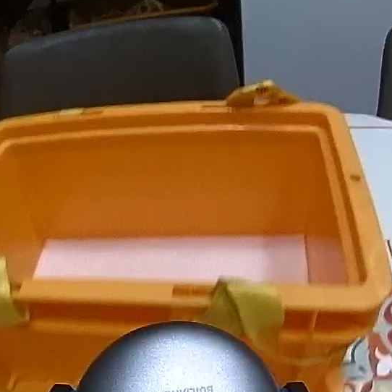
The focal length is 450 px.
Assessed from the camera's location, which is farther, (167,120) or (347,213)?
(167,120)

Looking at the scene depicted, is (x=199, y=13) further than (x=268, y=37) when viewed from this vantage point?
Yes

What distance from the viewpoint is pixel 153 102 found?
2.238 ft

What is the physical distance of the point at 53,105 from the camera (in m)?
0.683

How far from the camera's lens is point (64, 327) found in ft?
0.750

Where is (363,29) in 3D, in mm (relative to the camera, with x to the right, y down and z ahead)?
(371, -385, 908)

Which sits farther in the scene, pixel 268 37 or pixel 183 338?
pixel 268 37

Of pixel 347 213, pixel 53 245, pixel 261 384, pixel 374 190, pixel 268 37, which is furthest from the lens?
pixel 268 37

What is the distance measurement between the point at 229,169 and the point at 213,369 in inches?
10.99

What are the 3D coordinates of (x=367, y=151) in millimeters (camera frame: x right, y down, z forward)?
(217, -63, 541)

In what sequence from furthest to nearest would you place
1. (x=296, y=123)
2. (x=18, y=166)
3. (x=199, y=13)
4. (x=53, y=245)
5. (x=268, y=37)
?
(x=199, y=13) → (x=268, y=37) → (x=53, y=245) → (x=18, y=166) → (x=296, y=123)

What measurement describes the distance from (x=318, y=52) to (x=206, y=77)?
1.349 feet

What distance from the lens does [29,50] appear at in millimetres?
657

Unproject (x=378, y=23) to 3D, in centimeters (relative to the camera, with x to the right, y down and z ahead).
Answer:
(40.4, -40.2, 89.5)

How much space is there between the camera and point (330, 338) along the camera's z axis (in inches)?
8.31

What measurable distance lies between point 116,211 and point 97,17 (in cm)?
86.0

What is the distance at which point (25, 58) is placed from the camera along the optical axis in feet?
2.159

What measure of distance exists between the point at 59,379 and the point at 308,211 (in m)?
0.251

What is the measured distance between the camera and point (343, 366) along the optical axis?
1.043ft

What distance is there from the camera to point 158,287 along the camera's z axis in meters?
0.209

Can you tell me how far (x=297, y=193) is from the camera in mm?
376

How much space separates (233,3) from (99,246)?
70.2cm

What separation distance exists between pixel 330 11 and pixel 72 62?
1.845 ft
